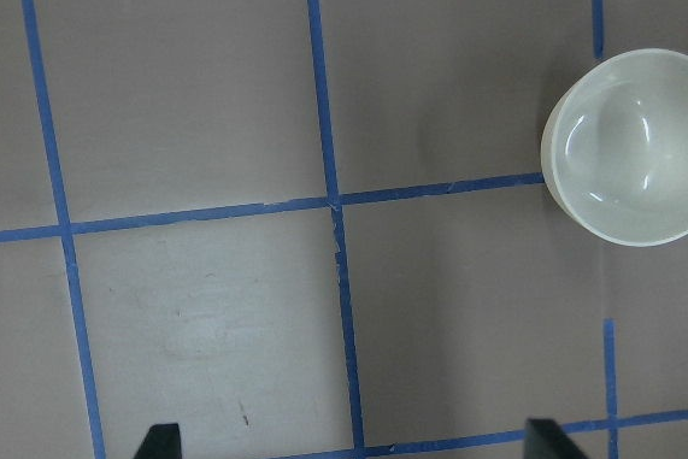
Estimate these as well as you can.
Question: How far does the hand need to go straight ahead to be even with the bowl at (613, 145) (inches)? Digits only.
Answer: 13.6

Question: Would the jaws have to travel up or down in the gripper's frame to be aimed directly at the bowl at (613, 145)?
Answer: up

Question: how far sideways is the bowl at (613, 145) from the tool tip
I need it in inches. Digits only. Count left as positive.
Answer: -10.1

